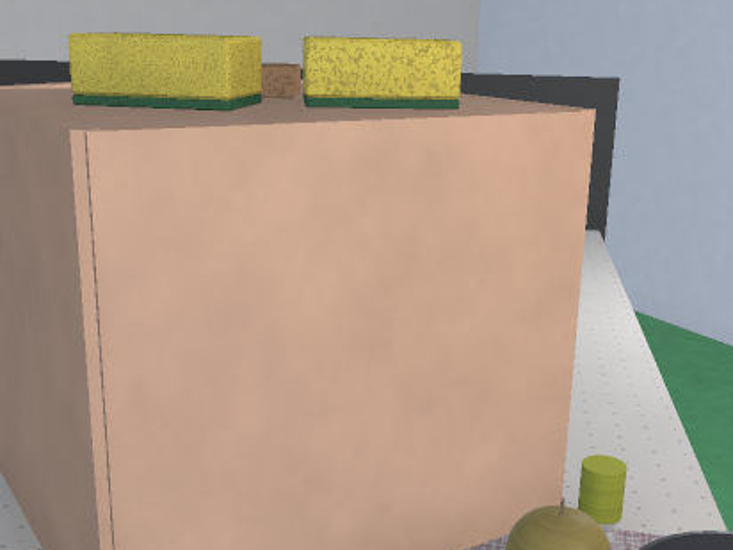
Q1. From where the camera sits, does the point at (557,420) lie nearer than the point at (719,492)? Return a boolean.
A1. true

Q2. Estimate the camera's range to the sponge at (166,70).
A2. 21.2 inches

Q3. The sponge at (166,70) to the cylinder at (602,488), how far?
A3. 15.9 inches

